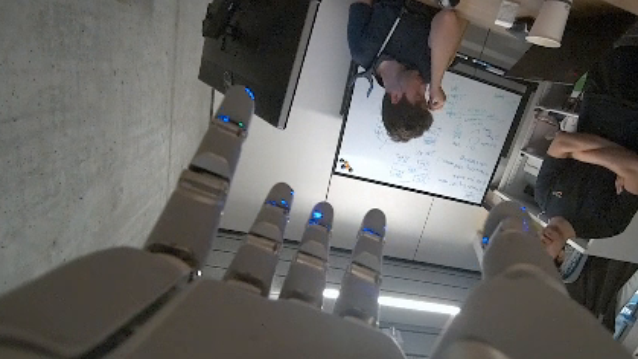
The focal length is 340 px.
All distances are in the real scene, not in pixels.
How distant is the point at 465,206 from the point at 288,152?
4.788ft

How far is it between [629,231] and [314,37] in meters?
2.144

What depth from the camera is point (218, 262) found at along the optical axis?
2301 mm

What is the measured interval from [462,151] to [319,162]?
102.4cm

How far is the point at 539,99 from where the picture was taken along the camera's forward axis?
2.154 metres

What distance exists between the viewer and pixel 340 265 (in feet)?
8.182

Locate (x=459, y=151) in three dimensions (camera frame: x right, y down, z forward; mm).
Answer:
(967, -176, 2233)

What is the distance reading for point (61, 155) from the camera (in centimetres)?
93.7

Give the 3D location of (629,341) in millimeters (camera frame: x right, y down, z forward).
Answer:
(1802, 862, 1650)

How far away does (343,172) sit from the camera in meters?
2.275

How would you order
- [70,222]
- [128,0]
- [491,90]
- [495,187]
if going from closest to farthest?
[70,222], [128,0], [491,90], [495,187]

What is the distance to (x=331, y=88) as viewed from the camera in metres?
2.404

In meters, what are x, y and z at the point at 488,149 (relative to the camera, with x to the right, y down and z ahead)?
(1.177, -0.189, 2.233)

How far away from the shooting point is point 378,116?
7.149 ft

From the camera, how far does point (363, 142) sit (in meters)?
2.226

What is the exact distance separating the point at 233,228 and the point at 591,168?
234.0 centimetres

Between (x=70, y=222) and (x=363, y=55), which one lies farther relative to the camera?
(x=363, y=55)

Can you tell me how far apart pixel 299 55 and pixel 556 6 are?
63.9 centimetres

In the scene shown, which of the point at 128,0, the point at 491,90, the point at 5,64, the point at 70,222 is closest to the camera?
the point at 5,64

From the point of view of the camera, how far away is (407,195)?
2598 millimetres

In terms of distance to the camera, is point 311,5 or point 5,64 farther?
point 311,5

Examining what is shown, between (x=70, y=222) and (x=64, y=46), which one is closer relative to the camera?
(x=64, y=46)

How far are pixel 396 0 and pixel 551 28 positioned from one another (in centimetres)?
81.2
